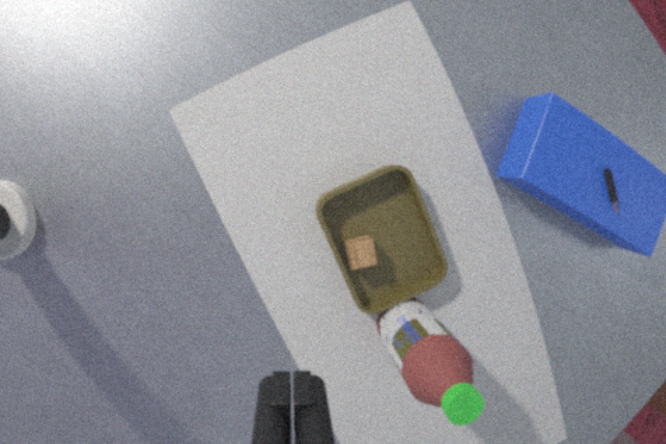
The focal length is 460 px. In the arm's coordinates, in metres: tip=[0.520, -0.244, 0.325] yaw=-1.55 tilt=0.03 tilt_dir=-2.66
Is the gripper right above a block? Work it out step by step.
Block: at (361, 252)
Spot straight below the gripper: (285, 248)
Offset right in the picture ≈ 0.074 m
Offset up in the picture ≈ -0.001 m
Picture right, in the arm's axes = (cos(yaw), sin(yaw)) = (cos(-1.55), sin(-1.55)) = (0.021, -1.000)
Picture up, in the arm's axes = (-sin(yaw), cos(yaw)) = (1.000, 0.021)
Move = offset right * picture right + offset up * picture up = 0.074 * (0.021, -1.000) + (-0.001) * (1.000, 0.021) = (0.001, -0.074) m
New position = tip + move = (0.520, -0.244) + (0.001, -0.074) = (0.521, -0.318) m
Distance to move = sqrt(0.001^2 + (-0.074)^2) = 0.074 m
Lined up (within 0.02 m)? 0.074 >= 0.02, so no
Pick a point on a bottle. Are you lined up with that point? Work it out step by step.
Bottle: at (431, 360)
Spot straight below the gripper: (285, 248)
Offset right in the picture ≈ 0.114 m
Offset up in the picture ≈ -0.066 m
Picture right, in the arm's axes = (cos(yaw), sin(yaw)) = (cos(-1.55), sin(-1.55)) = (0.021, -1.000)
Picture up, in the arm's axes = (-sin(yaw), cos(yaw)) = (1.000, 0.021)
Move = offset right * picture right + offset up * picture up = 0.114 * (0.021, -1.000) + (-0.066) * (1.000, 0.021) = (-0.064, -0.115) m
New position = tip + move = (0.520, -0.244) + (-0.064, -0.115) = (0.456, -0.359) m
Distance to move = sqrt((-0.064)^2 + (-0.115)^2) = 0.132 m
Lined up (within 0.02 m)? 0.132 >= 0.02, so no
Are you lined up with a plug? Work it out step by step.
Plug: at (610, 188)
Spot straight below the gripper: (285, 248)
Offset right in the picture ≈ 0.346 m
Offset up in the picture ≈ 0.066 m
Picture right, in the arm's axes = (cos(yaw), sin(yaw)) = (cos(-1.55), sin(-1.55)) = (0.021, -1.000)
Picture up, in the arm's axes = (-sin(yaw), cos(yaw)) = (1.000, 0.021)
Move = offset right * picture right + offset up * picture up = 0.346 * (0.021, -1.000) + 0.066 * (1.000, 0.021) = (0.073, -0.345) m
New position = tip + move = (0.520, -0.244) + (0.073, -0.345) = (0.593, -0.589) m
Distance to move = sqrt(0.073^2 + (-0.345)^2) = 0.353 m
Lined up (within 0.02 m)? 0.353 >= 0.02, so no
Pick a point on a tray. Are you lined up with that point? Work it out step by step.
Tray: at (393, 233)
Spot straight below the gripper: (285, 248)
Offset right in the picture ≈ 0.113 m
Offset up in the picture ≈ 0.014 m
Picture right, in the arm's axes = (cos(yaw), sin(yaw)) = (cos(-1.55), sin(-1.55)) = (0.021, -1.000)
Picture up, in the arm's axes = (-sin(yaw), cos(yaw)) = (1.000, 0.021)
Move = offset right * picture right + offset up * picture up = 0.113 * (0.021, -1.000) + 0.014 * (1.000, 0.021) = (0.016, -0.113) m
New position = tip + move = (0.520, -0.244) + (0.016, -0.113) = (0.536, -0.357) m
Distance to move = sqrt(0.016^2 + (-0.113)^2) = 0.114 m
Lined up (within 0.02 m)? 0.114 >= 0.02, so no
